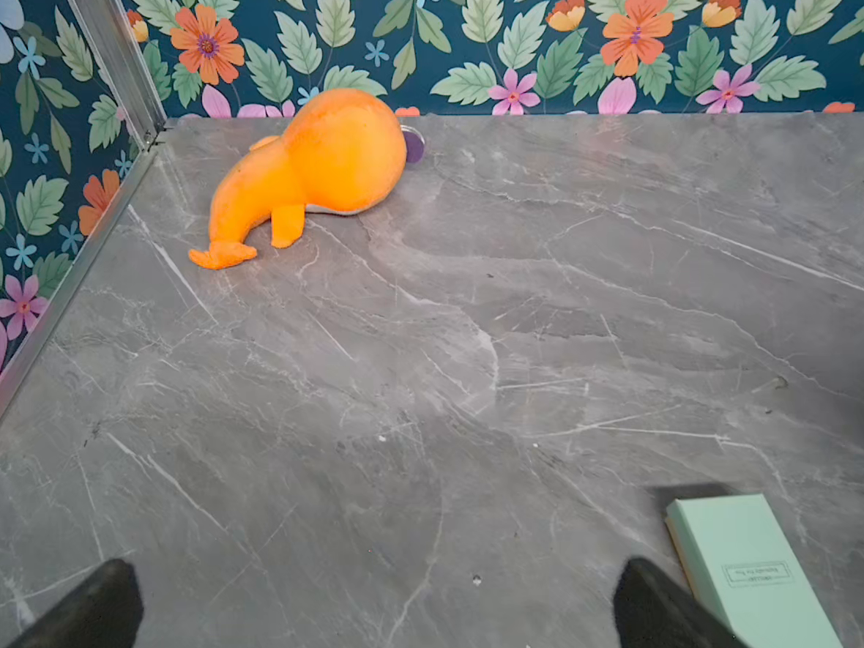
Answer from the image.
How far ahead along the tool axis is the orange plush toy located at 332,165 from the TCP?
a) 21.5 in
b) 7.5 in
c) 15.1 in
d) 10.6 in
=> c
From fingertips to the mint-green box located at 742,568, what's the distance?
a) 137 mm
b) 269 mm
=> b
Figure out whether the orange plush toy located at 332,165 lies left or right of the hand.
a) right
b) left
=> b
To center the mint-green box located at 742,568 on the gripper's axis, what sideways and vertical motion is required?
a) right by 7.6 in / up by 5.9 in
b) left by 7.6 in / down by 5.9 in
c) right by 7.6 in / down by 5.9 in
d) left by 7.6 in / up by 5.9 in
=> c
